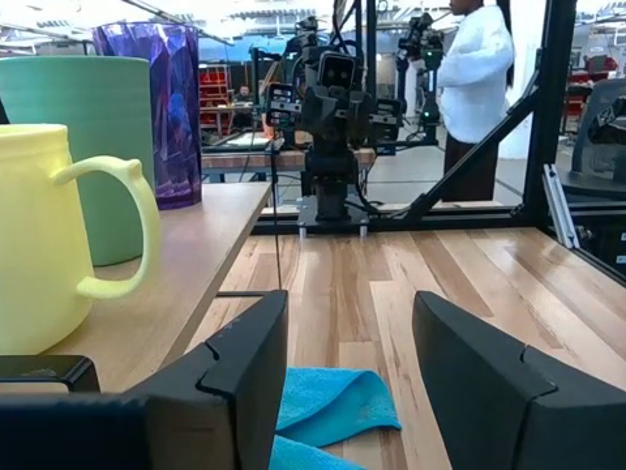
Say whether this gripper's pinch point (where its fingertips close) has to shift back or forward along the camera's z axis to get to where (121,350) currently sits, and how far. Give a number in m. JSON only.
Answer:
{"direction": "forward", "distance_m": 0.068}

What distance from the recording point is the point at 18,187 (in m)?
0.149

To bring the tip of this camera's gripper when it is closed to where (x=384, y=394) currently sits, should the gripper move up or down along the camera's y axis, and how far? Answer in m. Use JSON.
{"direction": "down", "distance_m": 0.111}

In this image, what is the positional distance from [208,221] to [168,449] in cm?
33.5

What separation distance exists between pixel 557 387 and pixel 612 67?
570.9cm

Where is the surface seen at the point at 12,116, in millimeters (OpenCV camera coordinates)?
(-164, -64, 232)

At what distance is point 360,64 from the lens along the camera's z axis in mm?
612

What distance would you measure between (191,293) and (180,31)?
26.0cm

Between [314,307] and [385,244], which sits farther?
[385,244]

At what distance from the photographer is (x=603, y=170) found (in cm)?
251.2

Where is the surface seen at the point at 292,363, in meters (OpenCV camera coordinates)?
(-0.019, 0.124, 0.407)

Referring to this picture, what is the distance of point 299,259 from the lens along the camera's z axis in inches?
26.01

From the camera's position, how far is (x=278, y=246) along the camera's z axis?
2.348ft

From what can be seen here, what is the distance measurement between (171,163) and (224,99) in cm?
477.1

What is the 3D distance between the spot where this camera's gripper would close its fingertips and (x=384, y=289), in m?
0.449

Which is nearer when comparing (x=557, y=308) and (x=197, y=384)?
(x=197, y=384)

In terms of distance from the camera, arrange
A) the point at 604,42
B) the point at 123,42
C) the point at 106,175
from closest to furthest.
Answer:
1. the point at 106,175
2. the point at 123,42
3. the point at 604,42

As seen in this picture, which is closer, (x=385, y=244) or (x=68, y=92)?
(x=68, y=92)

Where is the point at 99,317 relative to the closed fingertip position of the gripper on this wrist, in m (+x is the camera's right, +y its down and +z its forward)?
(-0.116, 0.020, 0.097)

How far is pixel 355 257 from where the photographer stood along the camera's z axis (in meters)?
0.656

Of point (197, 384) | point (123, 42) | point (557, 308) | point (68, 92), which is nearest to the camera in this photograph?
point (197, 384)

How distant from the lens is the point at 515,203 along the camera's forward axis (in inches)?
34.19

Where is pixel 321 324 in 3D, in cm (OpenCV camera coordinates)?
(1.0, 10.0, 47.4)

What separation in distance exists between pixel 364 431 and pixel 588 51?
5.536 meters

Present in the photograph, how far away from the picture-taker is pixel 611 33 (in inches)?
172.40

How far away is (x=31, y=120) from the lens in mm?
228

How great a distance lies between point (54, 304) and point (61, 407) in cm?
15.7
